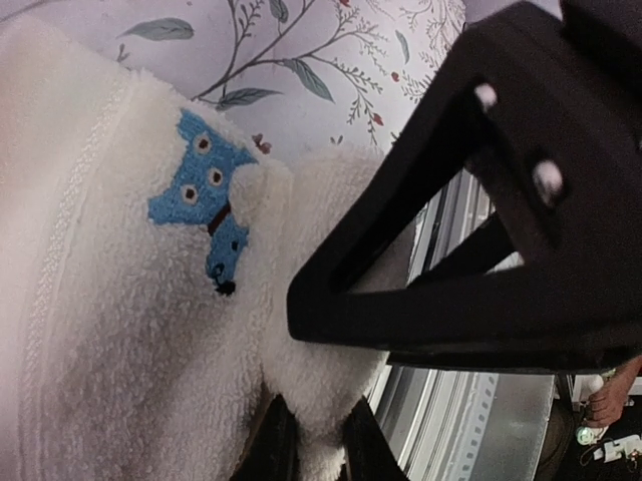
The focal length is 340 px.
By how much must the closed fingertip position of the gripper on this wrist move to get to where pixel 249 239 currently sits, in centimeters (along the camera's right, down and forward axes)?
(-2.2, -5.1, 1.1)

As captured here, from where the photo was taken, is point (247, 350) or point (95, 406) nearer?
point (95, 406)

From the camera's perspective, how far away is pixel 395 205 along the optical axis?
70mm

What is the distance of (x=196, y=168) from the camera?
0.309 ft

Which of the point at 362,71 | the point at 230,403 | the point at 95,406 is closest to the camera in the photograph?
the point at 95,406

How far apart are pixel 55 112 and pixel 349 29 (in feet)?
0.500

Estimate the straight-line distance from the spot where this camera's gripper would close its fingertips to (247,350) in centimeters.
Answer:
2.8

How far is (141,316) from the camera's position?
80 millimetres

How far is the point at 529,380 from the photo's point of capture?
0.347 metres

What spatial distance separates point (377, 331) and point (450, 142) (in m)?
0.039

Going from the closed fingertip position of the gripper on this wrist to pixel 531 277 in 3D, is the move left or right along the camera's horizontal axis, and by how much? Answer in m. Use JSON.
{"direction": "right", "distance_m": 0.027}

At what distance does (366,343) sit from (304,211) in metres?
0.055

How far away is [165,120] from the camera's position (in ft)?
0.295

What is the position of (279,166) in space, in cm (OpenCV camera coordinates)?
(-1.4, -2.4, 11.8)

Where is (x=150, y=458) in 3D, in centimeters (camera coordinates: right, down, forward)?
(-4.7, 6.3, 7.5)

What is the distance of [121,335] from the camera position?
76mm

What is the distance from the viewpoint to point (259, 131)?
0.389ft

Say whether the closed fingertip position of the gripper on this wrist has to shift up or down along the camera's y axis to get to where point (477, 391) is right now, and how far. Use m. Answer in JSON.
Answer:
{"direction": "down", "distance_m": 0.067}

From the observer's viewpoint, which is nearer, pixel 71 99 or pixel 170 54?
pixel 71 99

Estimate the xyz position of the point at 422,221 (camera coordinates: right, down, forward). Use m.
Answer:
(0.070, -0.009, 0.220)

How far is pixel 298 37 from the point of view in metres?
0.137

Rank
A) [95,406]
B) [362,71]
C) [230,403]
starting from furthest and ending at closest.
[362,71] → [230,403] → [95,406]

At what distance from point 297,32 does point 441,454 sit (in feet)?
0.847

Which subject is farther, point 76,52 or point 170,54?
point 170,54

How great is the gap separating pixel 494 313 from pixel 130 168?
0.295ft

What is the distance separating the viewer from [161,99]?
0.090m
